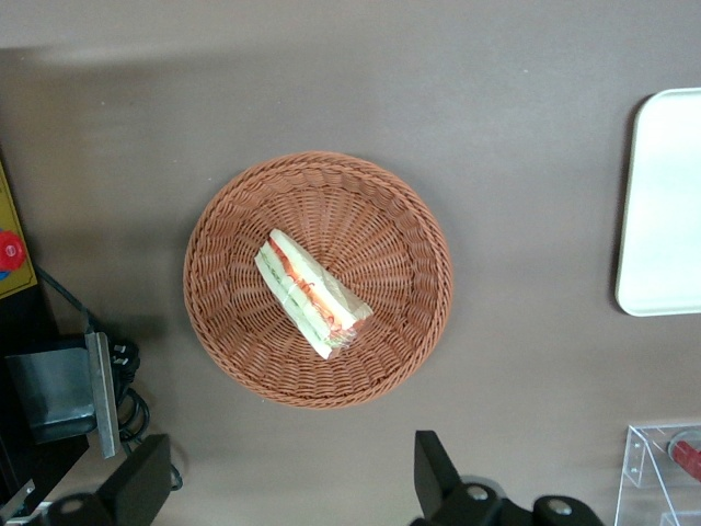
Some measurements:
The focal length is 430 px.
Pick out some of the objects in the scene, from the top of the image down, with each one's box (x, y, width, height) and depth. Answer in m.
1. white tray: [617, 89, 84, 228]; 0.519 m
2. brown wicker basket: [184, 151, 268, 258]; 0.483 m
3. wrapped sandwich: [255, 229, 117, 130]; 0.403 m
4. red emergency stop button: [0, 231, 26, 41]; 0.448 m
5. clear acrylic box: [616, 424, 85, 102]; 0.611 m

